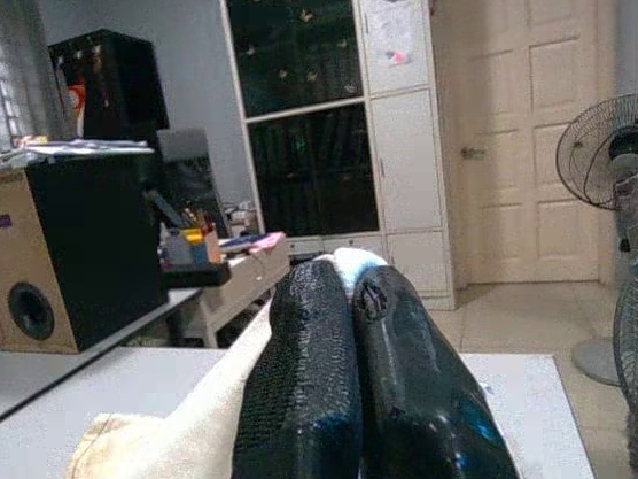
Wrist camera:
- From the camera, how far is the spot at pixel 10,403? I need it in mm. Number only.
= 677
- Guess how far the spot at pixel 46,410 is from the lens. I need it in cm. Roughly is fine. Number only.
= 65
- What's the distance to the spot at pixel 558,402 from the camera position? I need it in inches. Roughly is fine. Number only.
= 20
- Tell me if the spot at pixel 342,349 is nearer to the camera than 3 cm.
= no
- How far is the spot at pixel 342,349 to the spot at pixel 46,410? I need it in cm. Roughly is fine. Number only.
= 74
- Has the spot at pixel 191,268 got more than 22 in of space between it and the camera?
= yes
